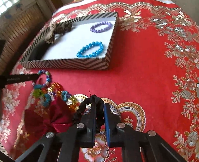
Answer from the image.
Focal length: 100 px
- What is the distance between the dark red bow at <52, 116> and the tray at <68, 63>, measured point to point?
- 11.5 cm
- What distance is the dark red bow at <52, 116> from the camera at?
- 15.1 cm
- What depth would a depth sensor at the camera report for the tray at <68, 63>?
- 20.5 cm
